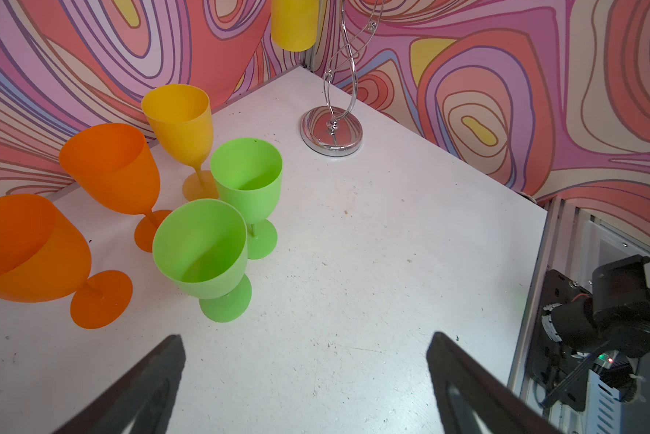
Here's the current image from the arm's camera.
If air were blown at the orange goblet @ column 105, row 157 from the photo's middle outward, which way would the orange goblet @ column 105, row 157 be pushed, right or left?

left

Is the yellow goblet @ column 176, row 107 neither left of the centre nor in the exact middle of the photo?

no

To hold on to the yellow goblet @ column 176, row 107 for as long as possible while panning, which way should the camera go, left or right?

left

